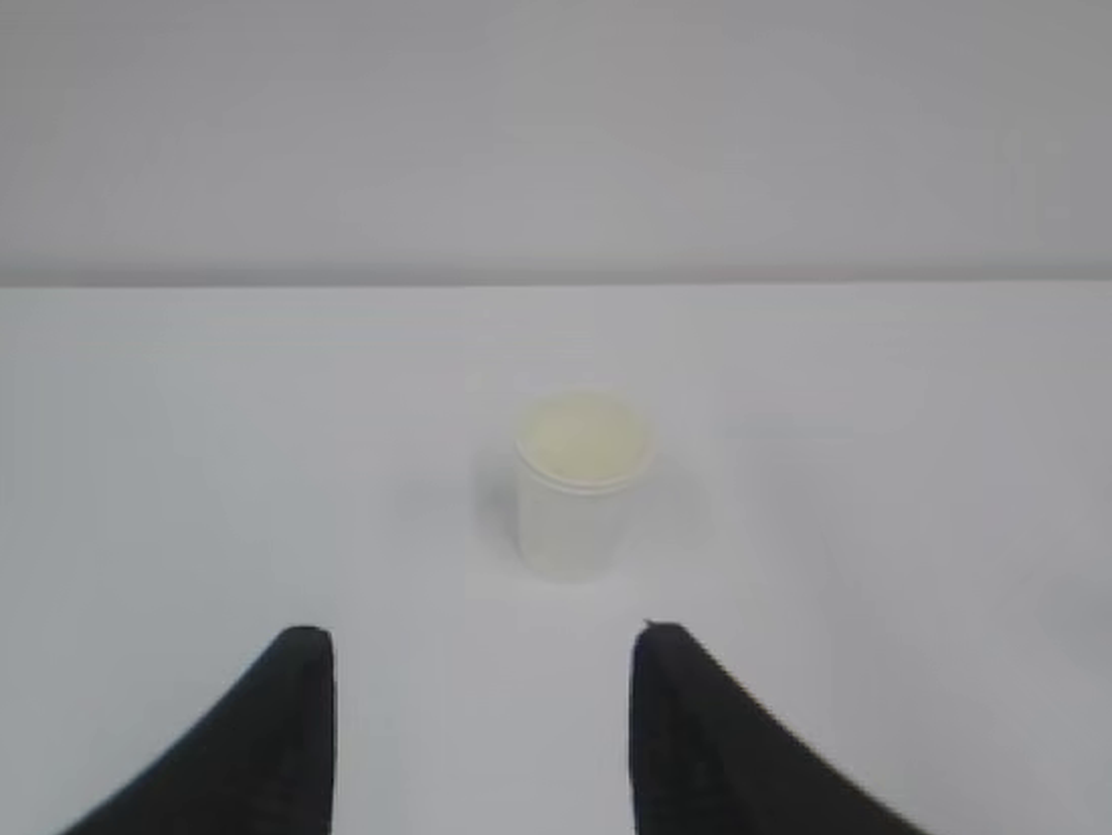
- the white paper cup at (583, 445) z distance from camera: 53 centimeters
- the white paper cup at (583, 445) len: 10 centimeters
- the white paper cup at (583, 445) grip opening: 6 centimeters
